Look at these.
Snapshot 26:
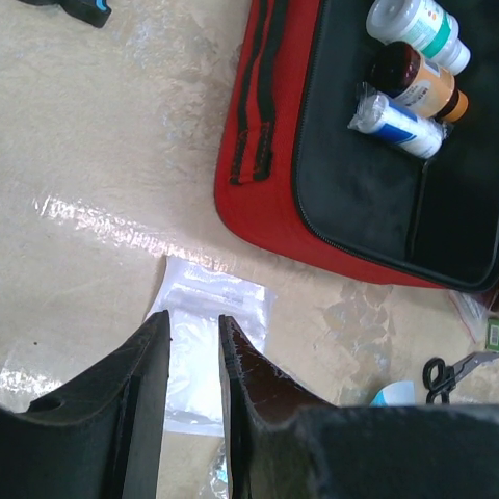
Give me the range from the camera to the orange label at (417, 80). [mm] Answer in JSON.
{"value_mm": 317}

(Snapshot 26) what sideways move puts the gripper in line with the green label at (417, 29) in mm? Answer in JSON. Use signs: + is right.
{"right_mm": 173}

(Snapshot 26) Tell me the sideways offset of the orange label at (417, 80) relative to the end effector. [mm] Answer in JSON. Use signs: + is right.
{"right_mm": 169}

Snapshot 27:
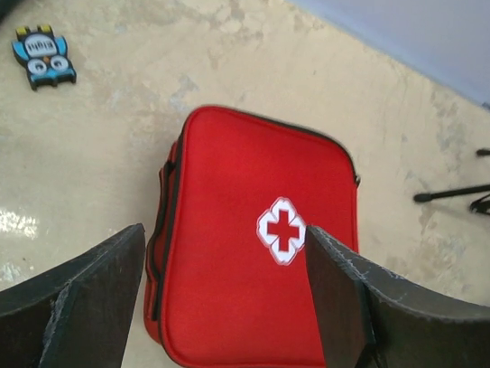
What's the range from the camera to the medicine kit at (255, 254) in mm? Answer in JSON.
{"value_mm": 331}

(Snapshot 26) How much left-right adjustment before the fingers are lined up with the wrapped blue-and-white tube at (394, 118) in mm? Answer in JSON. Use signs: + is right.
{"right_mm": 153}

